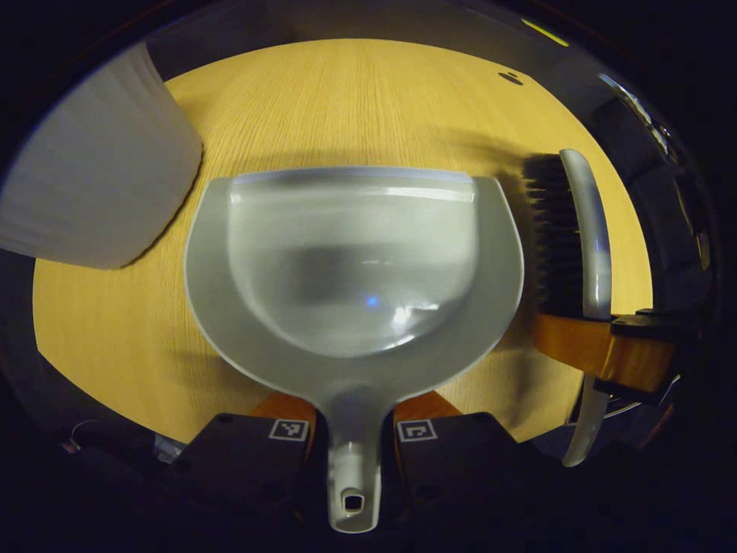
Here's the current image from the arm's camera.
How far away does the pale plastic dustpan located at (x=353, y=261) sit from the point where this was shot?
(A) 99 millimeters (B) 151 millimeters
(B) 151 millimeters
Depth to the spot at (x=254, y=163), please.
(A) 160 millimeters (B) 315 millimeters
(A) 160 millimeters
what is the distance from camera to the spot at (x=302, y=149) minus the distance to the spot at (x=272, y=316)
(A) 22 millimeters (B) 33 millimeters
(A) 22 millimeters
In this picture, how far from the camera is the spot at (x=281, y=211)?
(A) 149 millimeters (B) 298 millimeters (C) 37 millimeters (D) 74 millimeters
(A) 149 millimeters
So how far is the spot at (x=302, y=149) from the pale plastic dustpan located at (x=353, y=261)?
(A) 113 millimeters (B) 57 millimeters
(A) 113 millimeters
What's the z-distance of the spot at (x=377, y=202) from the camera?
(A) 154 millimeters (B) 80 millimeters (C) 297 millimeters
(A) 154 millimeters
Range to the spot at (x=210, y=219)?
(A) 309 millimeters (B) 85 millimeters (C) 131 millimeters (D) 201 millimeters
(C) 131 millimeters
